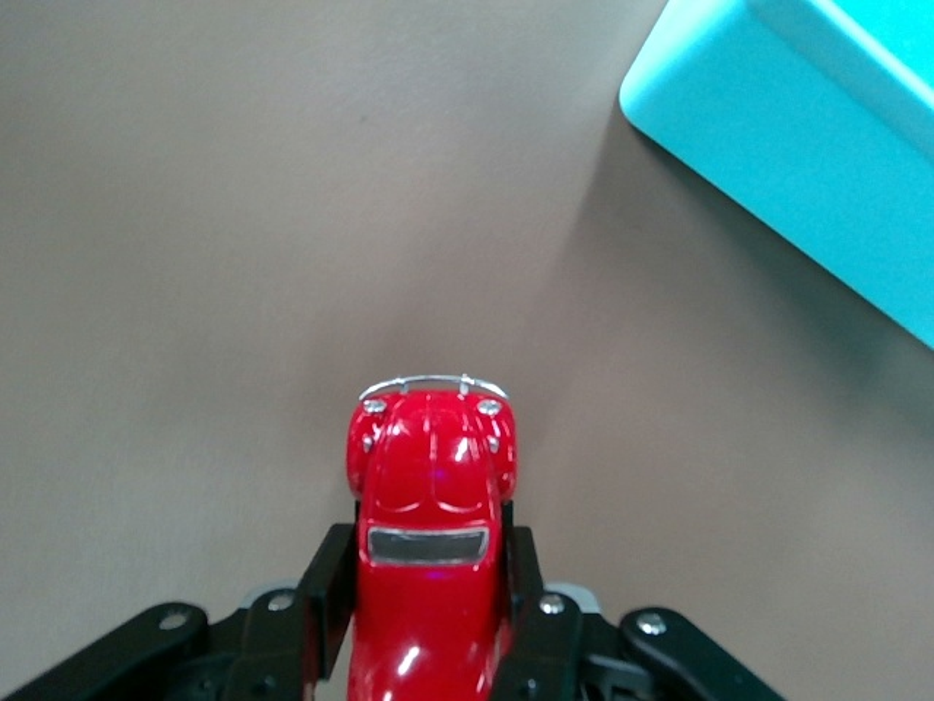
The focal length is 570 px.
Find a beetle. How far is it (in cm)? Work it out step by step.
Position in the image: (432, 460)
Opposite edges: (356, 538), (502, 538)
Apparent span = 502 − 356 = 146 px
Actual span ≈ 3.5 cm
Distance from the camera = focal length × actual span / apparent span = 570 × 3.5 / 146 = 13.7 cm
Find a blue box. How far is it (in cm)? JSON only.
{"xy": [796, 102], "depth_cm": 16.4}
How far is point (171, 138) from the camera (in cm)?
19.6
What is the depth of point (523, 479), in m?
0.228
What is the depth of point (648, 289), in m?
0.236
